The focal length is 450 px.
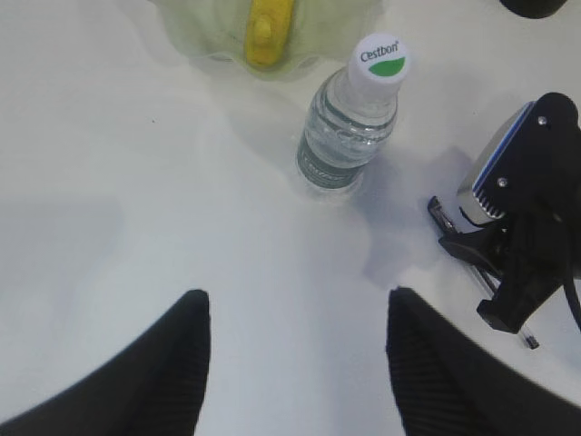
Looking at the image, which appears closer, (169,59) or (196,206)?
(196,206)

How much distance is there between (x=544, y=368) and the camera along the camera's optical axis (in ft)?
1.230

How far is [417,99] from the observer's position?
43.3cm

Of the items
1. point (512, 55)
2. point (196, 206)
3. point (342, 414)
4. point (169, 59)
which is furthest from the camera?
point (512, 55)

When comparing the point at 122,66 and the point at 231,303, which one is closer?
the point at 231,303

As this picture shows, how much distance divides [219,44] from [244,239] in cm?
19.0

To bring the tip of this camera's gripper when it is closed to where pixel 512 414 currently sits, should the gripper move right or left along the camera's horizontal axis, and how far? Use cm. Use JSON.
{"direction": "right", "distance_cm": 2.9}

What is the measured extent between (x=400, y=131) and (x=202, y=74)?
0.194m

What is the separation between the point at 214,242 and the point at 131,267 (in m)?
0.070

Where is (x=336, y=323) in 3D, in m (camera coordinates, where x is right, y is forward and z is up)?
(0.038, 0.369, -0.099)

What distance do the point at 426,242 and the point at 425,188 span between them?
5.0cm

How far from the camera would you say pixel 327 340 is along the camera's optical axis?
1.197 feet

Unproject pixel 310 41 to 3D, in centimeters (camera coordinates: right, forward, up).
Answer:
(1.9, 43.5, 15.8)

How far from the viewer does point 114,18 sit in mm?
426

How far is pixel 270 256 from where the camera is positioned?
0.379m

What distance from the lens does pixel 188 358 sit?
0.319 feet

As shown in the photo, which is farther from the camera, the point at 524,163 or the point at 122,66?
the point at 122,66

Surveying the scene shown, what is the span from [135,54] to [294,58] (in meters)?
0.149

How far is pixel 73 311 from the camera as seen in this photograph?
35.4 centimetres

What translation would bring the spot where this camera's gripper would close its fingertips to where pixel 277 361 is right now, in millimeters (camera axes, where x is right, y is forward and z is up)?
(-13, 237, -90)

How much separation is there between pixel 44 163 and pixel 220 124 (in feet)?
0.498

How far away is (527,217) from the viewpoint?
0.253 m

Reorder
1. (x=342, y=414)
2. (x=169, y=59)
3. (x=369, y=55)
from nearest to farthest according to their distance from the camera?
1. (x=369, y=55)
2. (x=342, y=414)
3. (x=169, y=59)

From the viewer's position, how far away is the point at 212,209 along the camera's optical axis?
0.386 metres

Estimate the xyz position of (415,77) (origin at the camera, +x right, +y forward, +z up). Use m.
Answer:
(0.122, 0.438, 0.123)

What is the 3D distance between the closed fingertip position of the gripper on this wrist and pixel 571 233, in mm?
192

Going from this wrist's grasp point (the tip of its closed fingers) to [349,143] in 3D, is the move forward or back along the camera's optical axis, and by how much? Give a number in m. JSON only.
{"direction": "forward", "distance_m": 0.170}
